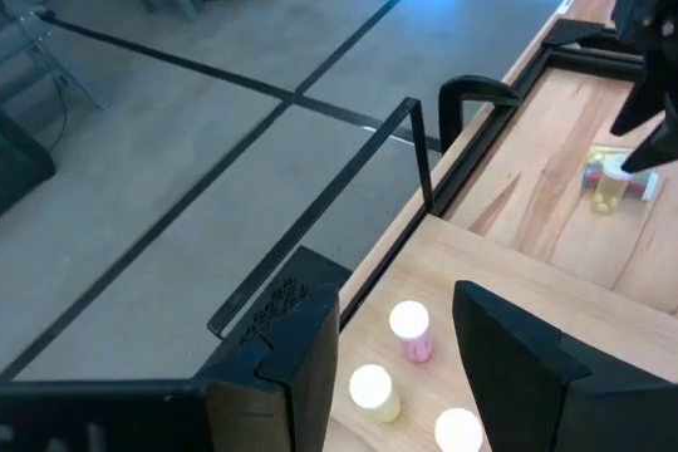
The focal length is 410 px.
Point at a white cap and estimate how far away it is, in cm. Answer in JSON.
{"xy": [408, 314], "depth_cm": 27.2}
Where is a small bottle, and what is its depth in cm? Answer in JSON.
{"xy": [614, 180], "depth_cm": 36.6}
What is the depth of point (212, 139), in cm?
205.6
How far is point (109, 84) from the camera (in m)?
2.644
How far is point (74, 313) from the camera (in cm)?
160.4
